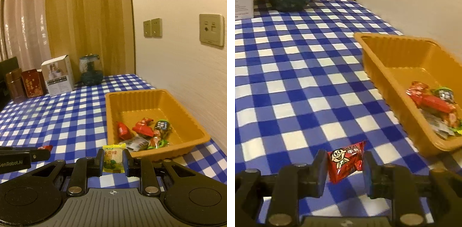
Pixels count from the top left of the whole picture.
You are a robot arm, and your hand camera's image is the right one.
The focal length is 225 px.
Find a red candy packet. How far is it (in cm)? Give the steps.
Location: (346, 162)
Endpoints: (343, 147), (351, 174)
Size in the image = sqrt((351 - 343)^2 + (174 - 147)^2) = 28 px
Real size ≈ 2.0 cm
Depth = focal length * real size / size in the image = 225 * 2.0 / 28 = 16.1 cm
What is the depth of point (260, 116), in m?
0.298
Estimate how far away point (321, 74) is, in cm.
40.1
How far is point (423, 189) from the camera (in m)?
0.089
